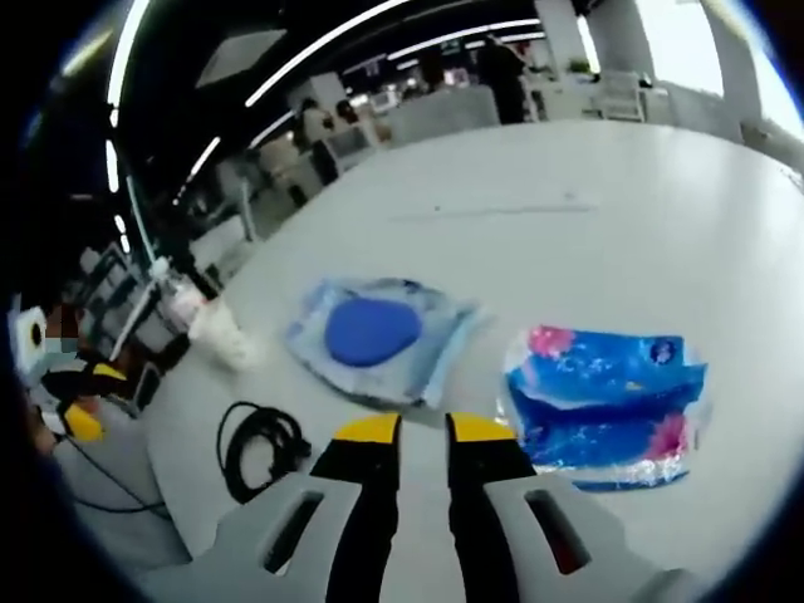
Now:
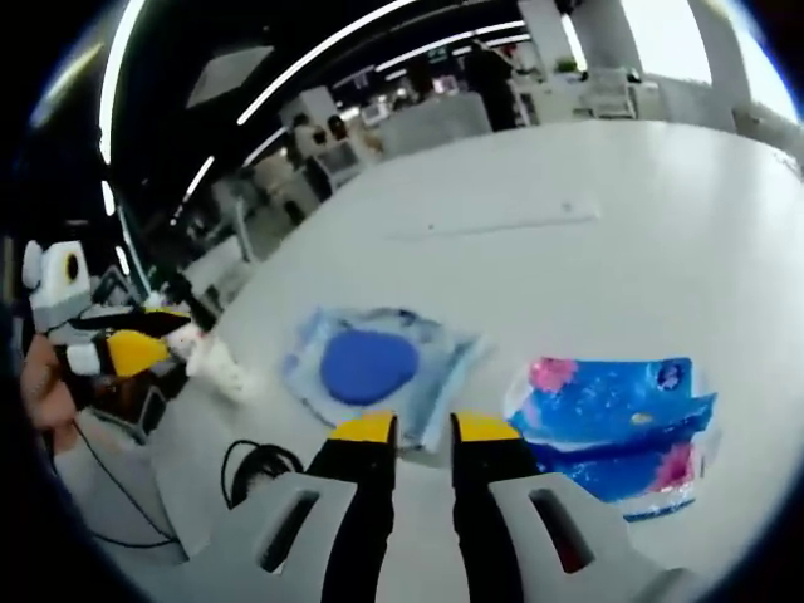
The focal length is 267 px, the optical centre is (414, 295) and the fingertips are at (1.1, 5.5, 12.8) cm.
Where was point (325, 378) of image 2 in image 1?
[329, 342]
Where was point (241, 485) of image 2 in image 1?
[237, 447]
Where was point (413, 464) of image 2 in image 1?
[416, 424]
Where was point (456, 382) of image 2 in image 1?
[457, 346]
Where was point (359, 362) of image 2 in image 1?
[364, 328]
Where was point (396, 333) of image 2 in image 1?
[401, 301]
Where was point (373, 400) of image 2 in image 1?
[376, 362]
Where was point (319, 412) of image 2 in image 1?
[321, 374]
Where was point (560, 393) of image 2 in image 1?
[558, 358]
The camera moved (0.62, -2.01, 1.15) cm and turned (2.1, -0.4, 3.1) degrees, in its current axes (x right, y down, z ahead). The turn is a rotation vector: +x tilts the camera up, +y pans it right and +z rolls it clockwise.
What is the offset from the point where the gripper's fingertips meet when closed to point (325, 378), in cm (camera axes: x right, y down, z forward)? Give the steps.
Match in image 1: (329, 342)
Lens distortion: too large to triangulate
Depth ≈ 23.6 cm
Right of the camera ≈ -8.4 cm
Down from the camera ≈ 8.0 cm
From the fingertips = (right, down, depth) - fingertips = (-8.4, 8.0, 23.6) - (1.1, 5.5, 12.8) = (-9.5, 2.5, 10.8) cm
If I closed now, would that point be between the fingertips? no
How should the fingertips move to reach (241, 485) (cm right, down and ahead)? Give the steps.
Match in image 1: (237, 447)
Lens distortion: too large to triangulate
Depth ≈ 17.3 cm
Right of the camera ≈ -17.4 cm
Down from the camera ≈ 19.3 cm
From the fingertips = (right, down, depth) - fingertips = (-17.4, 19.3, 17.3) - (1.1, 5.5, 12.8) = (-18.5, 13.8, 4.5) cm
If I closed now, would that point be between the fingertips? no
